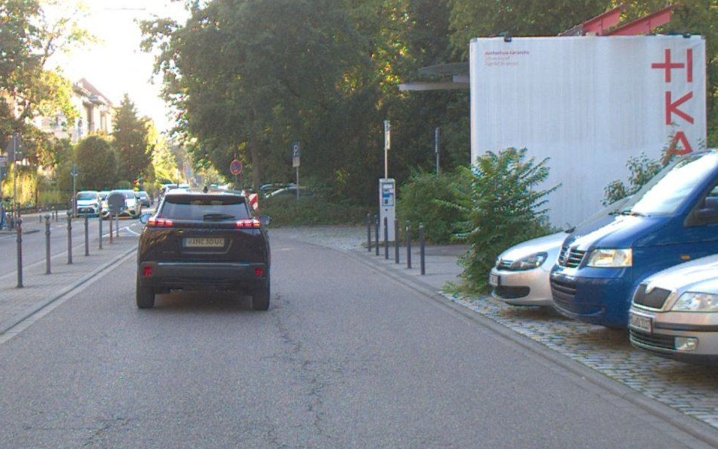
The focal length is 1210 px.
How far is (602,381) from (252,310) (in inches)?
252

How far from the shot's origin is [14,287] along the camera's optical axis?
1875 centimetres

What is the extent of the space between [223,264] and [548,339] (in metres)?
4.28

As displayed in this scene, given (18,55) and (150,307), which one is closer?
(150,307)

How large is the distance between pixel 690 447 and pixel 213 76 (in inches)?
2111

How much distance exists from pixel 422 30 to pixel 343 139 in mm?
5836

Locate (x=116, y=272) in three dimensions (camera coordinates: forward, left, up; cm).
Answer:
(2219, 448, -84)

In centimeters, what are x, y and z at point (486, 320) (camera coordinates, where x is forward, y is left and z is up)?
(1500, -154, -112)

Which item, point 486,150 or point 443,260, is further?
point 443,260

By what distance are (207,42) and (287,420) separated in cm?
4210

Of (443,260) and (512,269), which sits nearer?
(512,269)

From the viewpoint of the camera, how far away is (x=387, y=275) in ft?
75.1

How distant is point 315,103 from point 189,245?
35905 millimetres

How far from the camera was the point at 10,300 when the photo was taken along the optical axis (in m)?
16.2

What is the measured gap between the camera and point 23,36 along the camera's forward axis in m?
77.4

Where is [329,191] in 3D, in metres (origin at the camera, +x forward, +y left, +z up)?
(50.75, 1.23, 1.30)

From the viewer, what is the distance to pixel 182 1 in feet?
168

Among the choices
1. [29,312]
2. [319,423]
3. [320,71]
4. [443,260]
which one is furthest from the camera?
[320,71]

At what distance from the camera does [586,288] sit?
1218 centimetres

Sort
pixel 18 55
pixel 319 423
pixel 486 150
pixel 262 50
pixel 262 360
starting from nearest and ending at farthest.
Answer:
pixel 319 423 < pixel 262 360 < pixel 486 150 < pixel 262 50 < pixel 18 55

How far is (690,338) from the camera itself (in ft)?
32.1

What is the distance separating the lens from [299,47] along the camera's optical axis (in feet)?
163

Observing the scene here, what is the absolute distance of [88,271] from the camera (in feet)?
71.3
